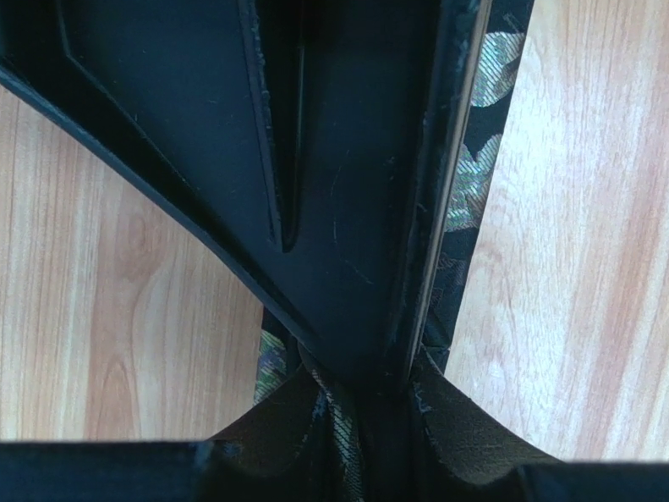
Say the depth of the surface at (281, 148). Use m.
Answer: Around 0.081 meters
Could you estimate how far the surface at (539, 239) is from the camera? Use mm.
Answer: Around 149 millimeters
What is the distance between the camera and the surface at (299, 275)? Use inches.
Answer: Around 3.7 inches
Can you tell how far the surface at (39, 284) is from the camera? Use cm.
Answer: Around 16.0 centimeters
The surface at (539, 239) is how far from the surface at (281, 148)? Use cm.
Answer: Around 9.4 centimeters
